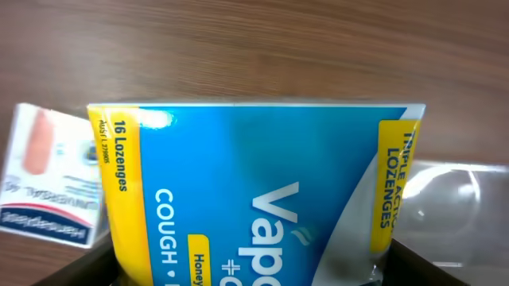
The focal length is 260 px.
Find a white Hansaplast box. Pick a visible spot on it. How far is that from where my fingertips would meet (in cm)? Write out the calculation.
Where the fingertips would meet: at (252, 235), depth ≈ 9.5 cm
White Hansaplast box: at (52, 211), depth ≈ 20.9 cm
Forward = object depth − fingertip depth = 20.9 − 9.5 = 11.4 cm
Right of the fingertips ≈ -16.5 cm
Down from the fingertips ≈ 2.2 cm
Straight-line distance = √(forward² + right² + down²) = √(11.4² + (-16.5)² + 2.2²) = 20.2 cm
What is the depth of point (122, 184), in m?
0.063
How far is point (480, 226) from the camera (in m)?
0.288
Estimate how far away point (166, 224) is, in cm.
6.6
